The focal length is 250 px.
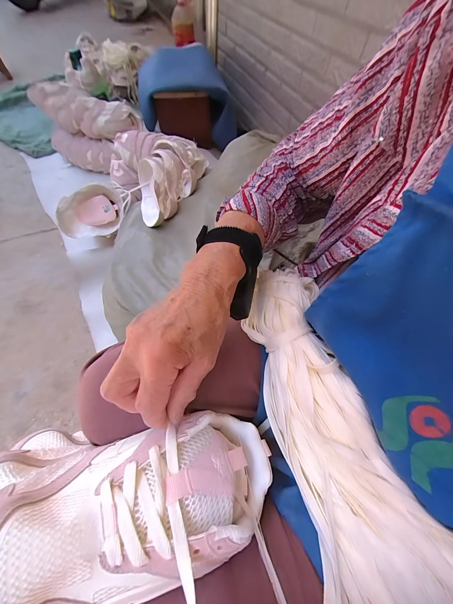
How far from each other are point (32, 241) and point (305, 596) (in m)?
1.23

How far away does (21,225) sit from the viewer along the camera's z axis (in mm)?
1021

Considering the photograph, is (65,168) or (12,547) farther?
(65,168)

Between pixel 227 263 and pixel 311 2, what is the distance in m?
1.06

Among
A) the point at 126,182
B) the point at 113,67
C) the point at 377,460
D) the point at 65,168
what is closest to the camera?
the point at 377,460

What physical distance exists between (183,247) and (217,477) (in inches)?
21.74

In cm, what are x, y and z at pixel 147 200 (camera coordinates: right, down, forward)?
(-26.1, -33.3, 80.8)

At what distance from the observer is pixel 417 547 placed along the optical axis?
0.18 m

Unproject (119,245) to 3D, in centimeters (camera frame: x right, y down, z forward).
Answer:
(-28.8, -15.0, 66.0)

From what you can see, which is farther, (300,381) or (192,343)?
(300,381)

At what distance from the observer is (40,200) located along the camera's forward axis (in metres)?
1.11

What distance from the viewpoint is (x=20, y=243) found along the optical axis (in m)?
0.97

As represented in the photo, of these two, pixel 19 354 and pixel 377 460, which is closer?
pixel 377 460

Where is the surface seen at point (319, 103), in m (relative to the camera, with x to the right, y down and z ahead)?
(0.313, -0.669, 0.827)

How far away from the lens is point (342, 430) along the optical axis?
209mm

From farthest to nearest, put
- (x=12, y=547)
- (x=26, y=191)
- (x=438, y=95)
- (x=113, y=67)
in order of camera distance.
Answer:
(x=113, y=67), (x=26, y=191), (x=438, y=95), (x=12, y=547)

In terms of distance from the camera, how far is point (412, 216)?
0.524 ft

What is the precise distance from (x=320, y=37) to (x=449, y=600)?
48.03 inches

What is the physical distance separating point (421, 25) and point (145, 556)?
36.8 centimetres

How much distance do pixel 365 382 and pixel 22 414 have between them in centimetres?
80.6

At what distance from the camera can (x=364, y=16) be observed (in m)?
0.61

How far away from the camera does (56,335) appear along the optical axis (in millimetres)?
736

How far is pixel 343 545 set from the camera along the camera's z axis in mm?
194
